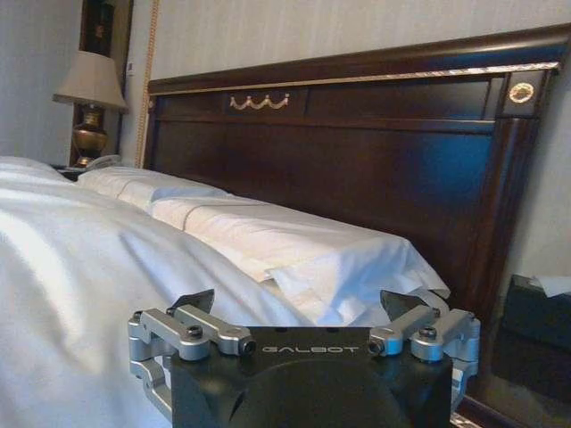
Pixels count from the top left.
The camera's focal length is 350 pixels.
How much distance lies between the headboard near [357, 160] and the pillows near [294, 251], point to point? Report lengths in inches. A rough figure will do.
20 in

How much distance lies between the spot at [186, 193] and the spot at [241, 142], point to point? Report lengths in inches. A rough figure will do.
13 in

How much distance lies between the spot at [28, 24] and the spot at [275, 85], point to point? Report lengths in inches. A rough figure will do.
113 in

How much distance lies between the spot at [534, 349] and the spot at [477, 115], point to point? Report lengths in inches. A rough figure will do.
21 in

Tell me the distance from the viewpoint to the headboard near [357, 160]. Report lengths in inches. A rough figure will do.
42 in

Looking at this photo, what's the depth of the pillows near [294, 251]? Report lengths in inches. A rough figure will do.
27 in

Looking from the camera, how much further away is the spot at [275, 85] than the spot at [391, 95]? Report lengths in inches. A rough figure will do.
12 in

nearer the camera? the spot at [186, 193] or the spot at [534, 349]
The spot at [534, 349]

